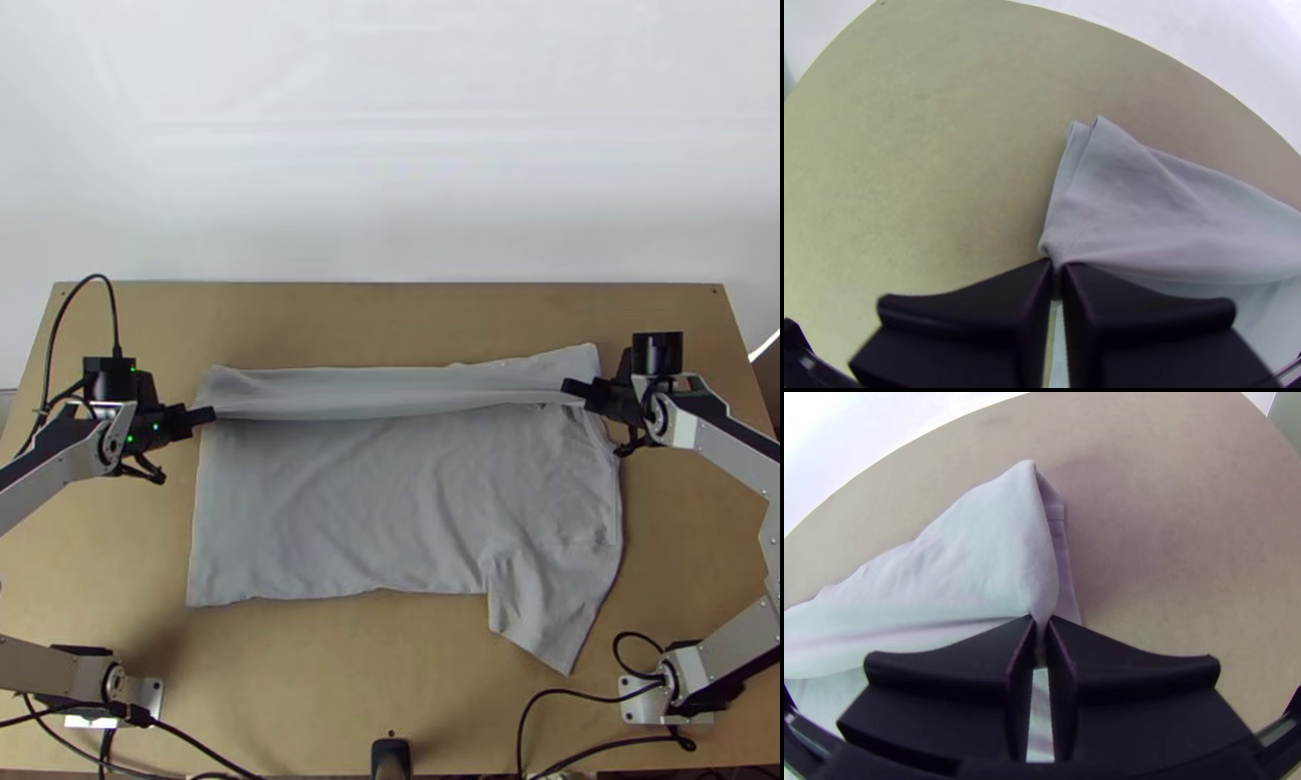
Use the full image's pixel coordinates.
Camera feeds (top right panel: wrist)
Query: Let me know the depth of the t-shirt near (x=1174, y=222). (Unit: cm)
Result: It's roughly 16.3 centimeters from the lens.
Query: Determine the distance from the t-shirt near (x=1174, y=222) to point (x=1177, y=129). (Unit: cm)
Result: Straight line: 10.6 centimeters.
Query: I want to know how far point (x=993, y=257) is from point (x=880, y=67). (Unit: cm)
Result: About 19.9 centimeters apart.
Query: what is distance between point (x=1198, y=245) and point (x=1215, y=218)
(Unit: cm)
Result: Around 3.8 centimeters.
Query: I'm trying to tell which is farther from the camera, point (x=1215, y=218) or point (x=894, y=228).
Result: I'd go with point (x=1215, y=218).
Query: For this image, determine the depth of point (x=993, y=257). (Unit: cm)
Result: Depth: 14.0 centimeters.
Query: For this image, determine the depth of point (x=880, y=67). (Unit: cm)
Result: About 17.1 centimeters.
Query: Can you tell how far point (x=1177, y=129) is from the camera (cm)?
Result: It's about 21.4 centimeters away.
